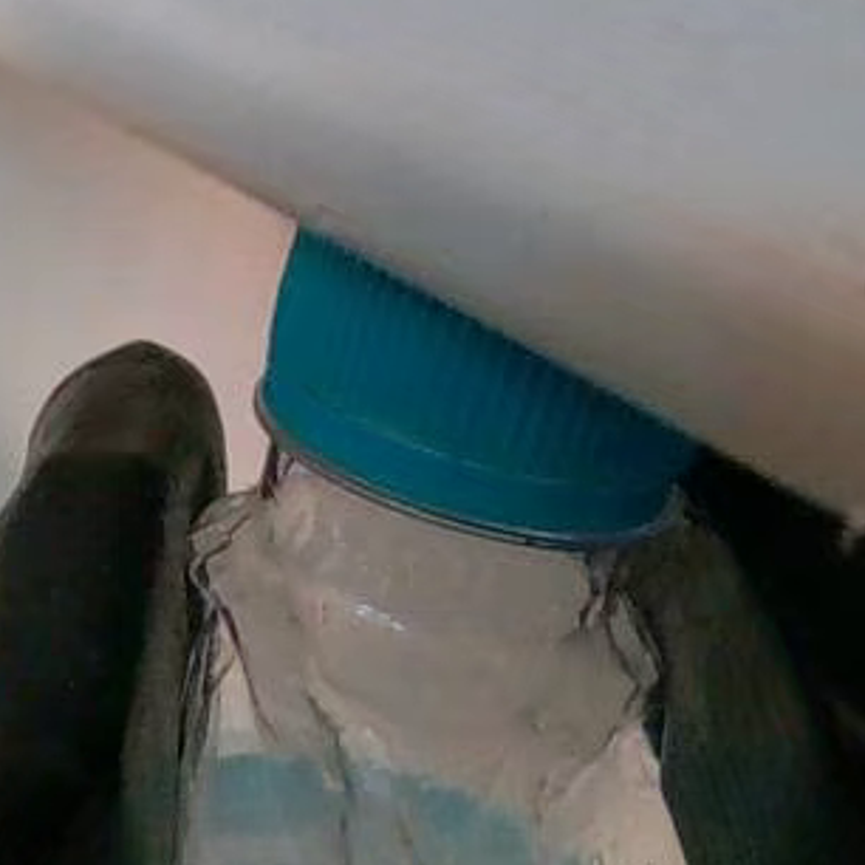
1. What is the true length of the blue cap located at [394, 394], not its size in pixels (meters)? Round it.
About 0.03 meters.
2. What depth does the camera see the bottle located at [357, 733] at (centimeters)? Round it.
About 8 centimeters from the camera.
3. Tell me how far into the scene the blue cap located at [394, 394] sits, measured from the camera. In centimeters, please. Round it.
It's roughly 7 centimeters from the lens.
